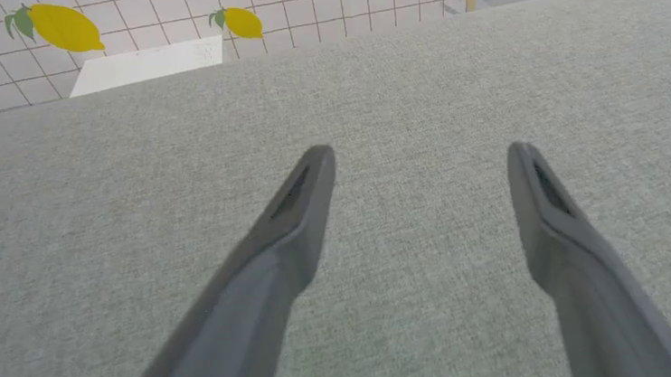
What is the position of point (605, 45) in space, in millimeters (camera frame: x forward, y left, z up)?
(228, -154, 81)

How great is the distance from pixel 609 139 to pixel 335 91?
13.9 cm

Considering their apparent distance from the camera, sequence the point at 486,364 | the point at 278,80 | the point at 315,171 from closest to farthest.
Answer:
1. the point at 315,171
2. the point at 486,364
3. the point at 278,80

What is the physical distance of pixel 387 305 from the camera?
15.3cm

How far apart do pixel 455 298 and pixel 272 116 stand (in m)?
0.14

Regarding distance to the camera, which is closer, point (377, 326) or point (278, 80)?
point (377, 326)

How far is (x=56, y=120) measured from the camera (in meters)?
0.28

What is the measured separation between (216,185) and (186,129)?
5.3 centimetres

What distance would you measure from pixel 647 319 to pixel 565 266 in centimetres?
1.7

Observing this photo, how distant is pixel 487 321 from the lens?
0.14 meters

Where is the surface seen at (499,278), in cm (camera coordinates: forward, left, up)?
(15.0, -5.6, -3.1)

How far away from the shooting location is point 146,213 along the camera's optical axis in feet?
0.67

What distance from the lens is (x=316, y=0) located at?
2.475 ft

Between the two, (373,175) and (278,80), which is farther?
(278,80)

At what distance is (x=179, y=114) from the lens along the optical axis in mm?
255

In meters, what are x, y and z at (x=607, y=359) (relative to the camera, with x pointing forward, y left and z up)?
(0.065, -0.040, -0.026)

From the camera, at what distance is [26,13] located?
2.271 ft

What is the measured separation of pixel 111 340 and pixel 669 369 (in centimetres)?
16.4

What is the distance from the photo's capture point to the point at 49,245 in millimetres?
202

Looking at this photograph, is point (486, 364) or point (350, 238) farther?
point (350, 238)

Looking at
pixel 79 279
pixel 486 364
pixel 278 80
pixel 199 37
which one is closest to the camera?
pixel 486 364

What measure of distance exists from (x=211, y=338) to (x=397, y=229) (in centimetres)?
11.0

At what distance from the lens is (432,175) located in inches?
7.23
